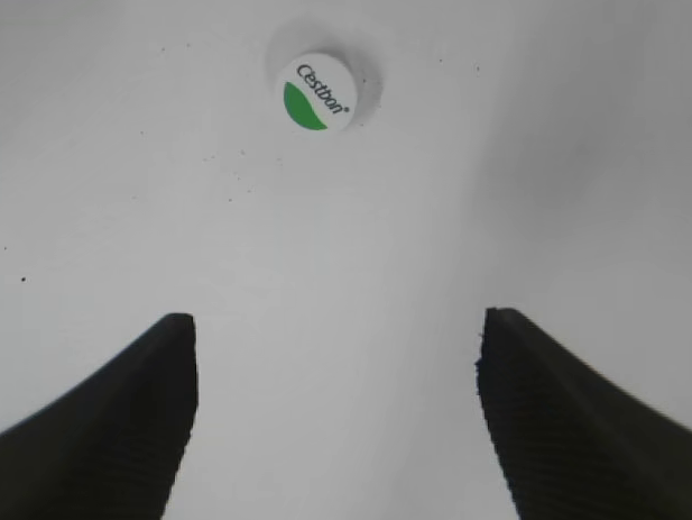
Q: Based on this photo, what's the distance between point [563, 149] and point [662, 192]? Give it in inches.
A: 1.7
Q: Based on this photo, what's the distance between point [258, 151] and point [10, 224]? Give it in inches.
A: 4.1
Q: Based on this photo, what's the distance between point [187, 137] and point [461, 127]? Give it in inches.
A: 4.1
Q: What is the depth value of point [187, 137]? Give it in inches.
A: 8.3
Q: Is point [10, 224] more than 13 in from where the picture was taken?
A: No.
